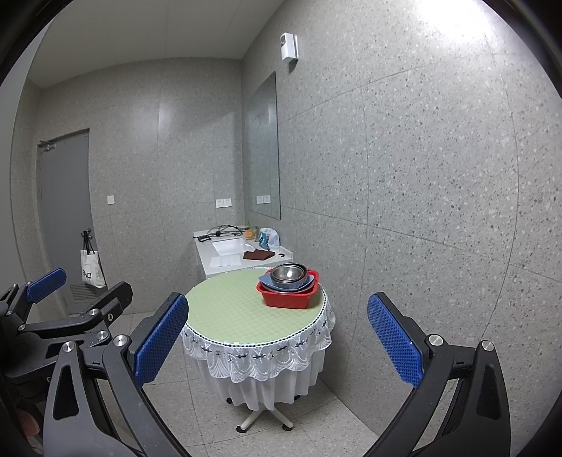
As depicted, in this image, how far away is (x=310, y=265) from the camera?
1.293 m

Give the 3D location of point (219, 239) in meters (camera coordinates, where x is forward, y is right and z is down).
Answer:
(2.061, -0.566, 0.092)

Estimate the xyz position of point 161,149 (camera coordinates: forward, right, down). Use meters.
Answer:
(1.921, -1.209, -0.849)

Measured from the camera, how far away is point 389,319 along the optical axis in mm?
95

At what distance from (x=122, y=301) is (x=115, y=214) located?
2.348m

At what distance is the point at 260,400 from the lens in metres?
0.648

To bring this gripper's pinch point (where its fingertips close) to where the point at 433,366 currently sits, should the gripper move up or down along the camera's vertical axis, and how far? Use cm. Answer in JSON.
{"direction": "down", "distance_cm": 1.8}

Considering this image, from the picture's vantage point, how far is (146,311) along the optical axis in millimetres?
2113

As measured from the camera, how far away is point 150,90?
66.68 inches

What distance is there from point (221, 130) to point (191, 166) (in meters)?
0.521

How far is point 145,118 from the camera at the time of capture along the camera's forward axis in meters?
1.763

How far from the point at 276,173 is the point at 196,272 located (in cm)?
150.3

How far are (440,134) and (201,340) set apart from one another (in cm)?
98.3

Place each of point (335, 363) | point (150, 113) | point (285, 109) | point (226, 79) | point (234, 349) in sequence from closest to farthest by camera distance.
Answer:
point (234, 349) < point (335, 363) < point (285, 109) < point (150, 113) < point (226, 79)

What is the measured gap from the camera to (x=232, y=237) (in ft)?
6.932

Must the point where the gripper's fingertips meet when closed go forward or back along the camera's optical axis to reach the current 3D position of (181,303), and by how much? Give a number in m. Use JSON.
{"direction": "back", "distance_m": 0.019}

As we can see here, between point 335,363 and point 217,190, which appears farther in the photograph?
point 217,190

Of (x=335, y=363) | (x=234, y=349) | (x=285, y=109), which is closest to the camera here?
(x=234, y=349)

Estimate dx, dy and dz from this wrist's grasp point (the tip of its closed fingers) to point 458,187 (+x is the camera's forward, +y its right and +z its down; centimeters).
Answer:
(31.7, 52.0, -15.9)

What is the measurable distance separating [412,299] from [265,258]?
1.023 metres

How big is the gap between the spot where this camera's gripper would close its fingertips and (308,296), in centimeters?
62.6

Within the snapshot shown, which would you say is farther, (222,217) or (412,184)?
(222,217)

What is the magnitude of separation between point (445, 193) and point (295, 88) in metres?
1.072

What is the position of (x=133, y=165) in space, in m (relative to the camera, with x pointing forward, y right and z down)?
(1.817, -1.500, -0.676)

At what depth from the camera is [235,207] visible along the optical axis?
2395 millimetres

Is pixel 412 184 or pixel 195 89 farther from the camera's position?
pixel 195 89

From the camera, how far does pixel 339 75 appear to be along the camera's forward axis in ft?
2.576
